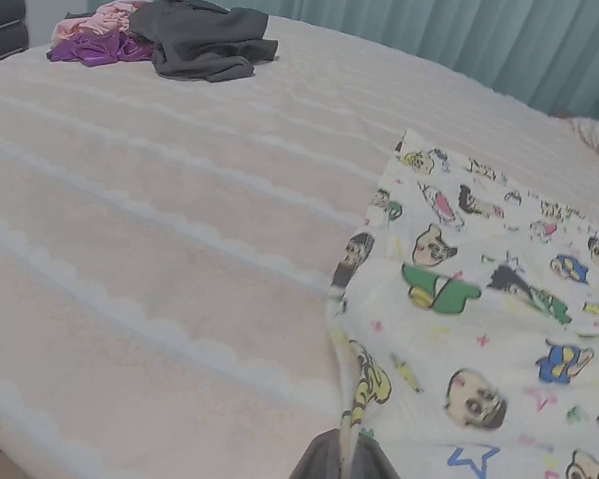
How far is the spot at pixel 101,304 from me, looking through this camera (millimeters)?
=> 167
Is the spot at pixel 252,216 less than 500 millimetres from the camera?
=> yes
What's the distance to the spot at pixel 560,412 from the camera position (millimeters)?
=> 122
